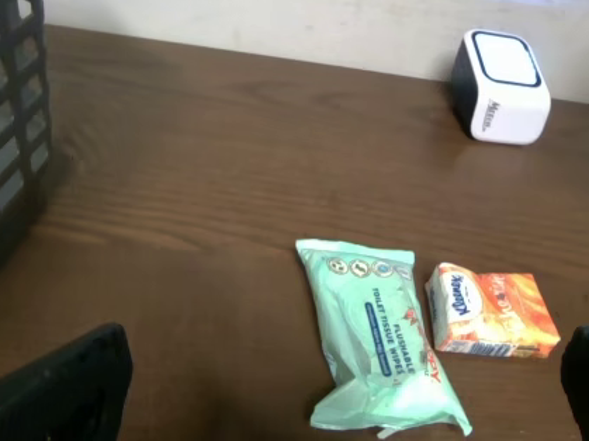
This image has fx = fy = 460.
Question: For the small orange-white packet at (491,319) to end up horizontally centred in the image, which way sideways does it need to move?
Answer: left

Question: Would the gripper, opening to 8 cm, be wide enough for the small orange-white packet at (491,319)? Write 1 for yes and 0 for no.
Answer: 1

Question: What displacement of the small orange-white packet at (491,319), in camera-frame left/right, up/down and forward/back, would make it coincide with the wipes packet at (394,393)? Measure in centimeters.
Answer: left by 6.4, down by 2.5 and back by 4.6

